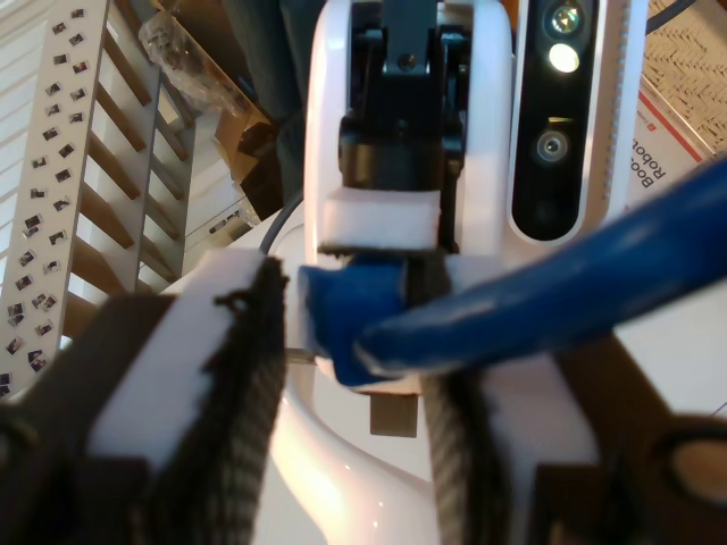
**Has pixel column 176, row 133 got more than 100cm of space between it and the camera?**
Yes

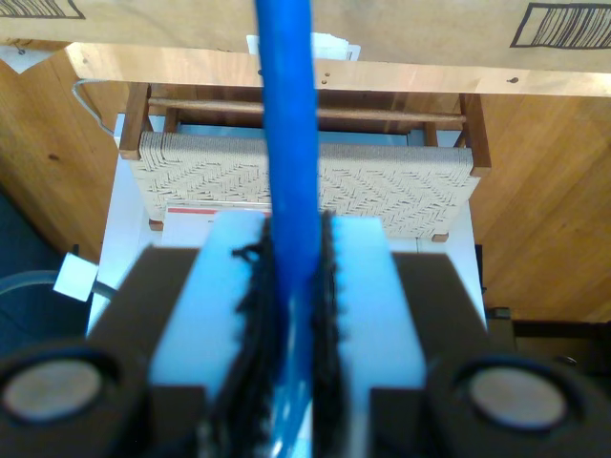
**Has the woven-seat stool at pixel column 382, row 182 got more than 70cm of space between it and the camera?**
Yes

